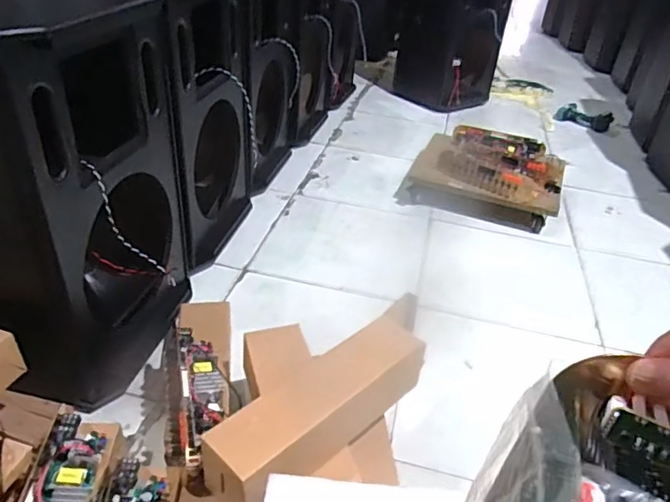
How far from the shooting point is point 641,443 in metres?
0.199

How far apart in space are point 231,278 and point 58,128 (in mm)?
578

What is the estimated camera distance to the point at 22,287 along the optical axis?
74.9cm

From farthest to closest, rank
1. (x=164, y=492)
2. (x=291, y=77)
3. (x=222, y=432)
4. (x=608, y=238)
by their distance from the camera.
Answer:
(x=291, y=77) > (x=608, y=238) > (x=164, y=492) > (x=222, y=432)

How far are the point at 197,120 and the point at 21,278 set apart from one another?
46.3cm

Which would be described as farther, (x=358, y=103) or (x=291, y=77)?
(x=358, y=103)

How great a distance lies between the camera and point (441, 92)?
2.138 metres

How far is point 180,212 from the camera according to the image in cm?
104.3

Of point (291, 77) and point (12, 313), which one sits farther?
point (291, 77)

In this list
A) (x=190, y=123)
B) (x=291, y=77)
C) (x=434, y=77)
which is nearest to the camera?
(x=190, y=123)

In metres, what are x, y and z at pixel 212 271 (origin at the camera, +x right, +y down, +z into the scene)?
(-0.272, 0.045, 1.190)

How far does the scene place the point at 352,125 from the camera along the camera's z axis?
6.519ft

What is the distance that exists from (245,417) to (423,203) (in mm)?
1034

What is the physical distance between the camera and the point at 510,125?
206.9 cm

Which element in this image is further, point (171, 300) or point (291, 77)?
point (291, 77)

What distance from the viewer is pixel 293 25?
1.523 metres

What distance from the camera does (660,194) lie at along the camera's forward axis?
168.3 cm

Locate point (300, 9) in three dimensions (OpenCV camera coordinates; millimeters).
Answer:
(-98, -694, 1545)

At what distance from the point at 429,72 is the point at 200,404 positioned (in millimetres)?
1738

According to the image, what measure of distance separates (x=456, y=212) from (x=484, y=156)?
18.0 cm

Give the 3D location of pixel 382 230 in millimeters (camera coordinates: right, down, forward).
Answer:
(124, -53, 1390)

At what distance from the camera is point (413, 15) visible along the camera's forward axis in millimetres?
2079

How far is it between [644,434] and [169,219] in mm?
928
